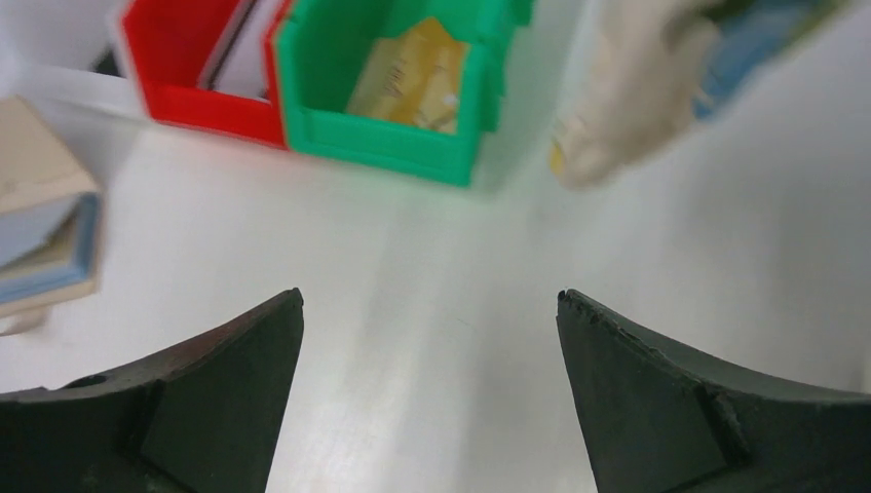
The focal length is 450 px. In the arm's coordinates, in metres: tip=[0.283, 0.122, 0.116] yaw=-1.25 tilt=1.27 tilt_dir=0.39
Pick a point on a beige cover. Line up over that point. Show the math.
Beige cover: at (43, 175)
Going straight down, the gripper lands at: (468, 348)
Gap right in the picture ≈ -0.326 m
Gap up in the picture ≈ 0.139 m
Picture right, in the arm's axes = (cos(yaw), sin(yaw)) = (cos(-1.25), sin(-1.25)) = (0.315, -0.949)
Picture up, in the arm's axes = (-sin(yaw), cos(yaw)) = (0.949, 0.315)
Move = gap right × picture right + gap up × picture up = -0.326 × (0.315, -0.949) + 0.139 × (0.949, 0.315) = (0.029, 0.353) m
Goal = tip + move = (0.283, 0.122) + (0.029, 0.353) = (0.312, 0.475) m
Length of the move = √(0.029² + 0.353²) = 0.354 m
Already lined up (within 0.02 m)? 0.354 ≥ 0.02, so no
